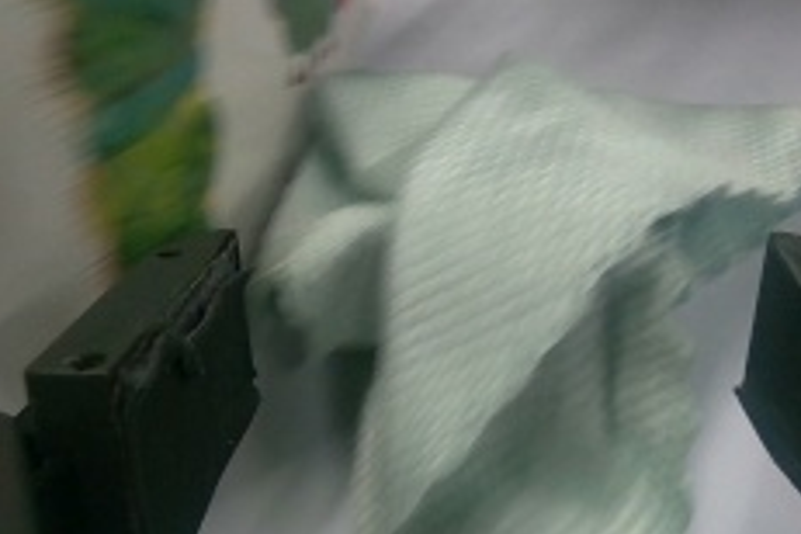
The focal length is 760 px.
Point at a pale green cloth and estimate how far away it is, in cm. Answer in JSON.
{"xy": [511, 209], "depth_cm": 12.9}
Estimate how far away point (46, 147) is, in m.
0.106
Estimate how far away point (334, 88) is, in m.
0.190
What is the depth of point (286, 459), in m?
0.153
